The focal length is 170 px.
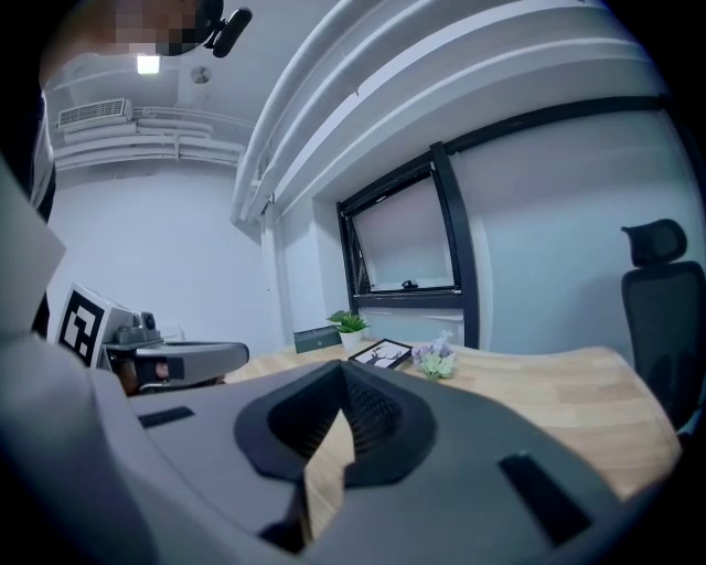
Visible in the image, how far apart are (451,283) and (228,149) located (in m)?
2.52

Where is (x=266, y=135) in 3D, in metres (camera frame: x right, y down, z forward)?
(-0.469, -0.872, 0.740)

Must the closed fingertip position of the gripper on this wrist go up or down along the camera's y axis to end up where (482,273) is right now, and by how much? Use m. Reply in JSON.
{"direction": "up", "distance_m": 0.104}

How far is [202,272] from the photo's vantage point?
5.029 feet

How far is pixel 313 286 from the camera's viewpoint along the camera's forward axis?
1373mm

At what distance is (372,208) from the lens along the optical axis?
1.30 m

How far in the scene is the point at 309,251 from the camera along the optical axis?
4.527 feet

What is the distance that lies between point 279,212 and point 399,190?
137.7cm

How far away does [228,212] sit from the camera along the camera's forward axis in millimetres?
1747

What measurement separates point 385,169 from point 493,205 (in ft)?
2.37

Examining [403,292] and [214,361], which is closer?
[214,361]

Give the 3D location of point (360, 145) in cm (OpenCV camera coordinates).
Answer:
(8.9, -84.8, 85.9)

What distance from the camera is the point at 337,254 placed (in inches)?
55.16

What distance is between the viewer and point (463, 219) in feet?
2.42

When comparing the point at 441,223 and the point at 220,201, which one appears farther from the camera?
the point at 220,201

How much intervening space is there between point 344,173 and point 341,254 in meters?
0.65

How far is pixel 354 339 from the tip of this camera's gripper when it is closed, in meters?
0.66

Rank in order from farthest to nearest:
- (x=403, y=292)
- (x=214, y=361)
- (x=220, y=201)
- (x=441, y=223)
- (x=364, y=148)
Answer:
1. (x=220, y=201)
2. (x=403, y=292)
3. (x=441, y=223)
4. (x=364, y=148)
5. (x=214, y=361)

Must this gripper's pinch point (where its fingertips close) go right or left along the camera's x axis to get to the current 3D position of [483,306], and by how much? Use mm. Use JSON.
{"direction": "right", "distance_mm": 776}

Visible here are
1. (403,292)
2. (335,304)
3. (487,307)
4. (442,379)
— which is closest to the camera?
(442,379)

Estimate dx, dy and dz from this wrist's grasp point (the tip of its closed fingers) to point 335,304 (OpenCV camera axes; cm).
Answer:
(-7.4, 12.4, 124.0)

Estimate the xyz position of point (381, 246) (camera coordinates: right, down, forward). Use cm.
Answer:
(29.2, -29.6, 134.7)

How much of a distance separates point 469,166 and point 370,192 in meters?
0.71

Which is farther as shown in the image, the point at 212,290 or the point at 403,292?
the point at 212,290

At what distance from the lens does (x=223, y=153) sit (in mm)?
1391

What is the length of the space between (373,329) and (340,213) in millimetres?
1062

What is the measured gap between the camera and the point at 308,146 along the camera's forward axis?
1023 millimetres
